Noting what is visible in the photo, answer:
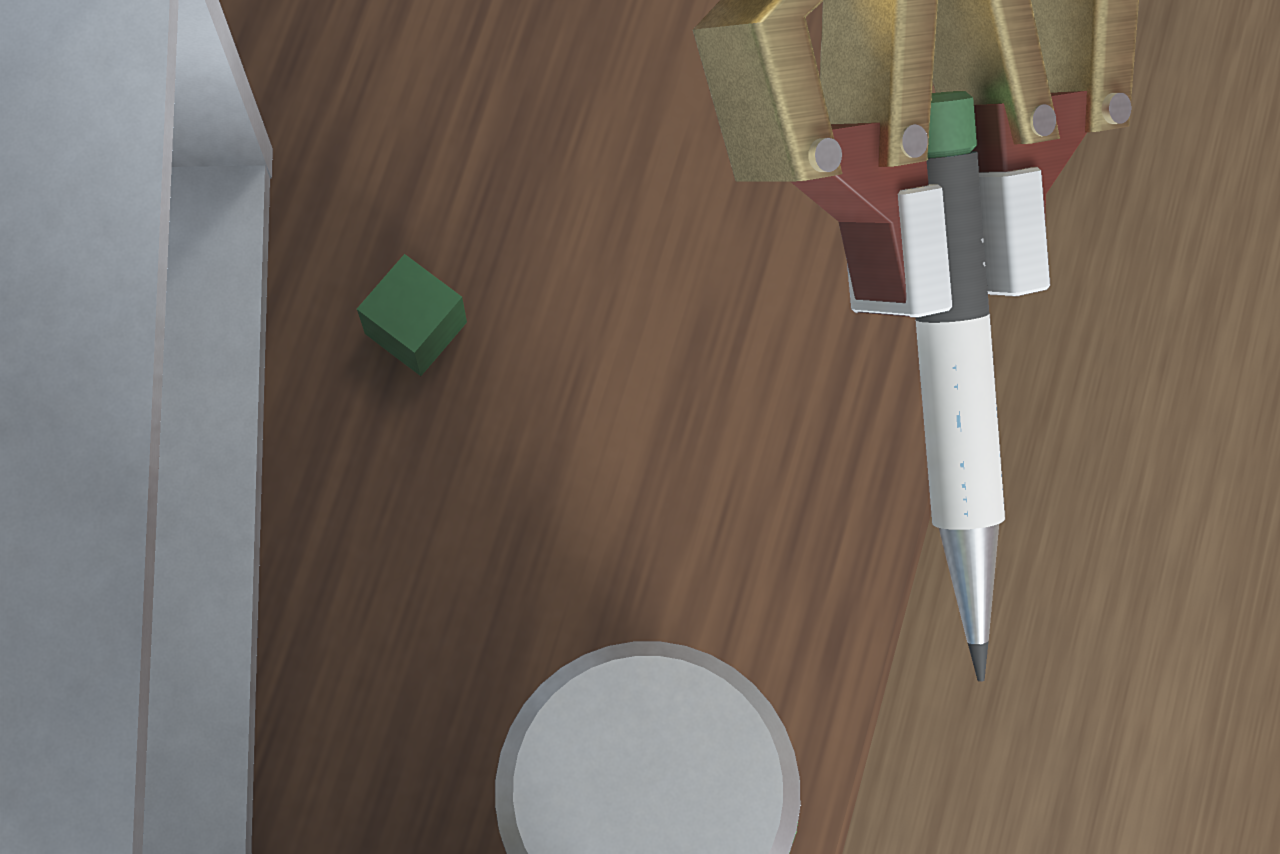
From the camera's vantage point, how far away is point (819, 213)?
0.630 metres

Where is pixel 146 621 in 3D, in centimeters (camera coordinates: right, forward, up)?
(-10.3, 44.8, -4.1)

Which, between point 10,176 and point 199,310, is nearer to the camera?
point 10,176

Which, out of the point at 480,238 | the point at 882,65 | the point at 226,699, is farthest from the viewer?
the point at 480,238

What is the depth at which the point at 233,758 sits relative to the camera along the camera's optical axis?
571 mm

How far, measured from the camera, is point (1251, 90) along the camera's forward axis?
1.512 meters

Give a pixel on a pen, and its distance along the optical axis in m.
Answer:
[962, 380], 0.310 m

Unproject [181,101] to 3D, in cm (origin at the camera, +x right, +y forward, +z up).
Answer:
(-12.4, 58.0, 8.8)

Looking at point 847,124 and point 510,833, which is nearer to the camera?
point 847,124

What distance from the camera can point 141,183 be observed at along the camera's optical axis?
47.2cm

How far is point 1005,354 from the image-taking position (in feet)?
4.762

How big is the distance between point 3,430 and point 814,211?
264 mm

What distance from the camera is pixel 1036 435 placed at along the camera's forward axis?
56.49 inches

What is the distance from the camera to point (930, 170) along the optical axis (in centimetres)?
30.5

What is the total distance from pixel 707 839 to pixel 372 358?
0.698ft

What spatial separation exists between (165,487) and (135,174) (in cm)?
14.2

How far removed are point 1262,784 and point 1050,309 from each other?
343 mm

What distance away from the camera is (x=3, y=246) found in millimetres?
467
